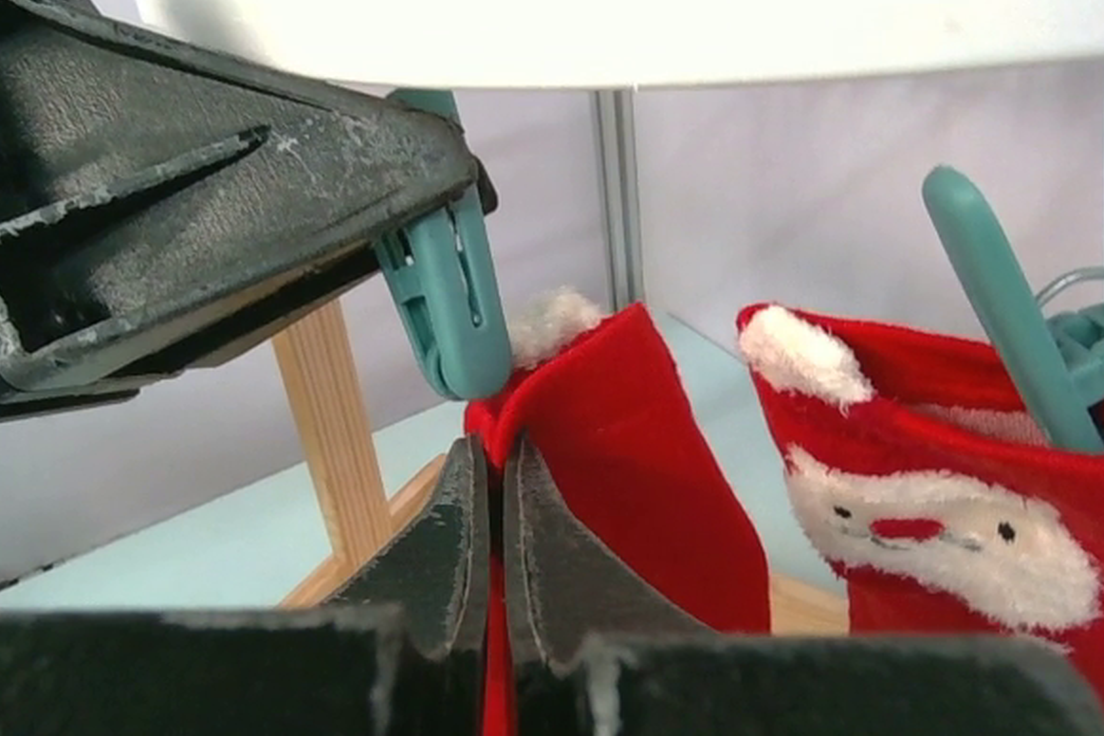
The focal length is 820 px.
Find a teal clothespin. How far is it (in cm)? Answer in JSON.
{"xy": [435, 255], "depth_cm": 14.5}
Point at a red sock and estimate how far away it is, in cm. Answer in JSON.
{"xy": [987, 533], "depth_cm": 13.8}
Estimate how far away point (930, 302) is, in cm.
58.2
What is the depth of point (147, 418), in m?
0.765
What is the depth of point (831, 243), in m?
0.646
